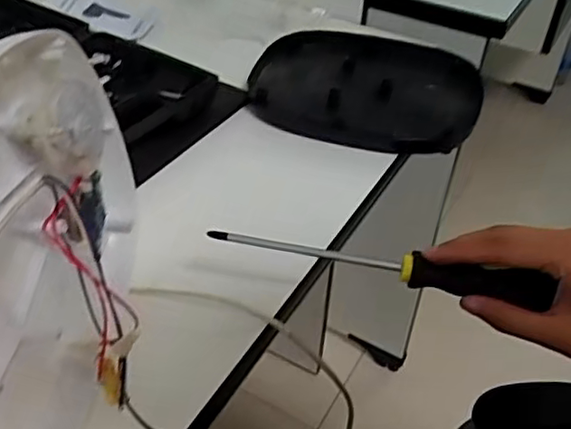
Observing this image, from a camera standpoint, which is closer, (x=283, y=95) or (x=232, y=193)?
(x=232, y=193)

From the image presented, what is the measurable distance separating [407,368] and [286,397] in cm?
26.3

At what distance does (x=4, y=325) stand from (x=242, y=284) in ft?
0.542

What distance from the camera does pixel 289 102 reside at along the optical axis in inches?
23.98

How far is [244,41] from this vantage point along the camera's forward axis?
28.61 inches

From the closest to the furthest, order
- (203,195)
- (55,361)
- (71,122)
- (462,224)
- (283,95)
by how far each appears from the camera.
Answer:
1. (71,122)
2. (55,361)
3. (203,195)
4. (283,95)
5. (462,224)

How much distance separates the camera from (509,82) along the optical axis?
1.968 meters

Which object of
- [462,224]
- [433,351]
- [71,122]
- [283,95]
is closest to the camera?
[71,122]

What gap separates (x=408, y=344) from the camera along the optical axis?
120.9 cm

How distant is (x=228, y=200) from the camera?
54.3 cm

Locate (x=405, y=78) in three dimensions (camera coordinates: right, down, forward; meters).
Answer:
(0.123, -0.139, 0.645)

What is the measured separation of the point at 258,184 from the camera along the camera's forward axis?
54.0 centimetres

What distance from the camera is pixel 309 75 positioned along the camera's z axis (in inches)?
26.00

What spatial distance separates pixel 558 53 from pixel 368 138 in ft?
5.511

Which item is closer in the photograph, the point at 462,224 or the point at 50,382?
the point at 50,382

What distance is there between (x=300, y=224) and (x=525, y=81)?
165.8 cm

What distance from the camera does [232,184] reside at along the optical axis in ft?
1.754

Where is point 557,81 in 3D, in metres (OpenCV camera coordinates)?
(0.868, -0.426, 2.027)

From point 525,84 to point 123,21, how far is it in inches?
62.46

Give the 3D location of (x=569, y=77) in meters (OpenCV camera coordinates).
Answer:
(0.908, -0.439, 2.034)

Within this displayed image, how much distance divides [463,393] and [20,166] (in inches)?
42.33

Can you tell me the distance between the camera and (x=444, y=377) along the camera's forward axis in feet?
4.027

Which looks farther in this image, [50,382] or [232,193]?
[232,193]
